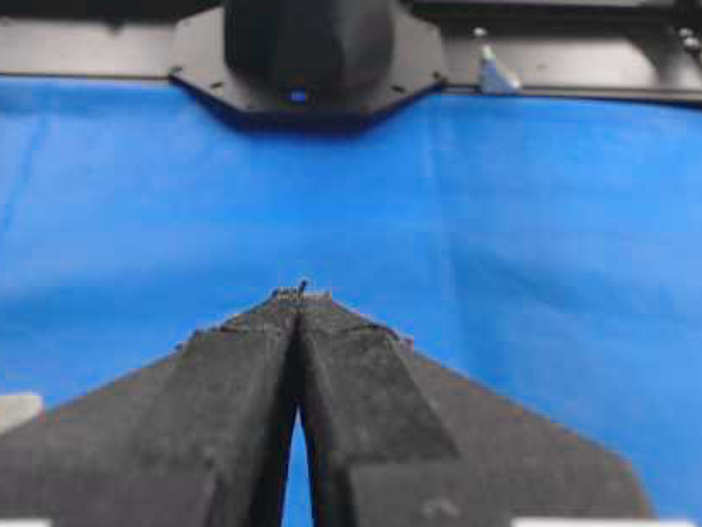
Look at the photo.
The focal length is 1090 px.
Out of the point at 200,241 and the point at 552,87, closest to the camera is the point at 200,241.
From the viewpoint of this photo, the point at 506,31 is 813 millimetres away.
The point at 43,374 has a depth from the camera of 145 millimetres.
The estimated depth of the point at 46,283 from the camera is 543 millimetres.
